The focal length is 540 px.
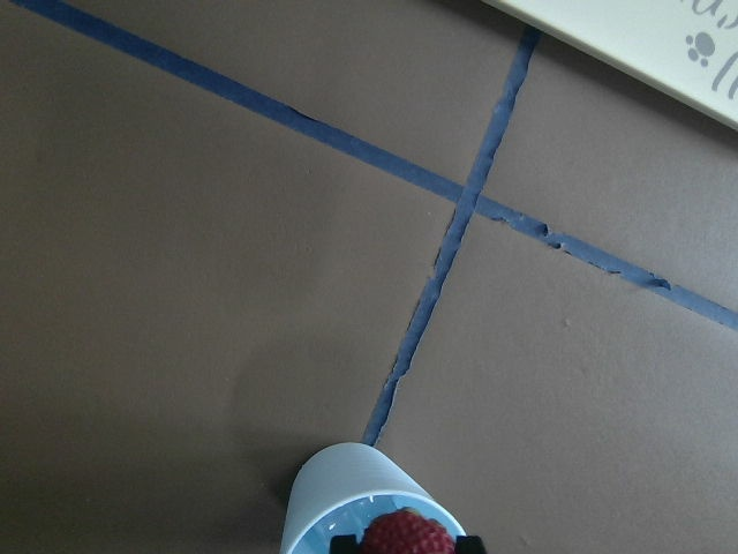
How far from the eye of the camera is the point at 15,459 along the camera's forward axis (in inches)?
9.98

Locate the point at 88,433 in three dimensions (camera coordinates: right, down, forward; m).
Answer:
(-0.136, 0.074, 0.259)

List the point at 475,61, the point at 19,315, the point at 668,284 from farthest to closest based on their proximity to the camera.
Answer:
the point at 668,284 → the point at 475,61 → the point at 19,315

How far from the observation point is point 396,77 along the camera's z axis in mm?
277

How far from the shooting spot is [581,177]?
299 millimetres

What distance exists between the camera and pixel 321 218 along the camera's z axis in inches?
10.79

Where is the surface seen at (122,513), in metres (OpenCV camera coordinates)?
(-0.122, 0.115, 0.263)

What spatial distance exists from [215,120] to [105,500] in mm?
193

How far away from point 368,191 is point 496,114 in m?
0.082

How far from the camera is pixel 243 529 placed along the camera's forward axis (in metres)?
0.274

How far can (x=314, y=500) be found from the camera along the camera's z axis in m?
0.212

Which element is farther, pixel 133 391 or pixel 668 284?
pixel 668 284

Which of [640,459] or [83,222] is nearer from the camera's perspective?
[83,222]

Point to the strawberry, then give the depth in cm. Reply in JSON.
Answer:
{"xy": [406, 534], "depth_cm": 15.3}

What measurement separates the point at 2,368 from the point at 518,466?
268 mm

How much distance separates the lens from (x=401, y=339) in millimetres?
285

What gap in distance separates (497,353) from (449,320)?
0.111 feet

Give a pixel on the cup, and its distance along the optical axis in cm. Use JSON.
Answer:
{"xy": [346, 491], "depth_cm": 20.6}

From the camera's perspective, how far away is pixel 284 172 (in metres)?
0.269
